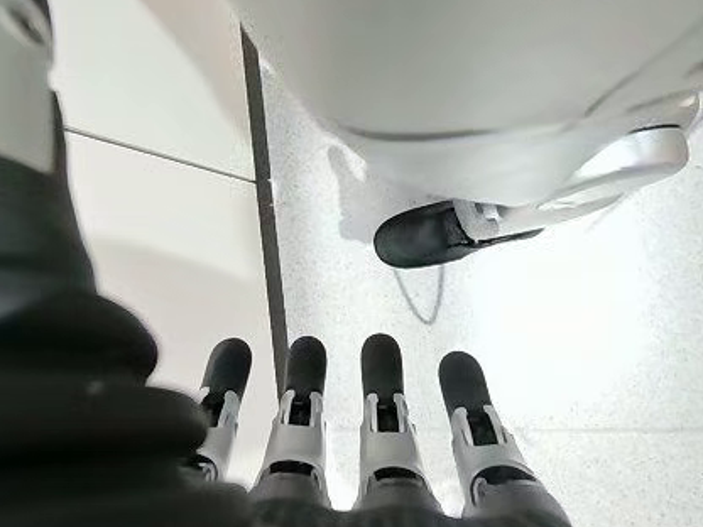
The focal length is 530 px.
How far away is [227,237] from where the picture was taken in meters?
0.484

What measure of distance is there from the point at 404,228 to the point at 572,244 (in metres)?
0.174

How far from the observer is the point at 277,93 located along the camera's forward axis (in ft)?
2.078

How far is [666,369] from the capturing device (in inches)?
21.99

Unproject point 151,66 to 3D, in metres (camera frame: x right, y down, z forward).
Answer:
(-0.151, -0.149, 0.395)

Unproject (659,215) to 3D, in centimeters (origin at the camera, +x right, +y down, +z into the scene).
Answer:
(30.8, -4.9, 55.6)

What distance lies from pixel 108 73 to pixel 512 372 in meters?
0.480

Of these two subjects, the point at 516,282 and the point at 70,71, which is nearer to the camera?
the point at 70,71

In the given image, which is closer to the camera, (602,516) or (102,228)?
(102,228)

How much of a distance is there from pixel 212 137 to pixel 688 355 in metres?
0.508

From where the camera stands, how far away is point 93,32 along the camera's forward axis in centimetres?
33.7

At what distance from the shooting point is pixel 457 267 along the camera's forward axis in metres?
0.599

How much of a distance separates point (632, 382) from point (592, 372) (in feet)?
0.123

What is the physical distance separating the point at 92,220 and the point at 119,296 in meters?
0.052

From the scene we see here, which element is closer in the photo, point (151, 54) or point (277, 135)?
point (151, 54)

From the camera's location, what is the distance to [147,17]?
398 millimetres

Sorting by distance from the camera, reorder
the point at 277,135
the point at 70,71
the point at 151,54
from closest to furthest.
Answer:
1. the point at 70,71
2. the point at 151,54
3. the point at 277,135

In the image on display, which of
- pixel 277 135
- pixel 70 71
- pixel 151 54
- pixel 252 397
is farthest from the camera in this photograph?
pixel 277 135

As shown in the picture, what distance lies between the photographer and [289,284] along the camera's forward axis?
63.5 centimetres

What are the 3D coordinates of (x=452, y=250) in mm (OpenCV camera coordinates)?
(106, -14, 566)

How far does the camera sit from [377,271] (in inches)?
24.25

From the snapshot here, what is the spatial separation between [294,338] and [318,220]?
14.5 cm

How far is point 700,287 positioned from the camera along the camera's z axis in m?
0.550
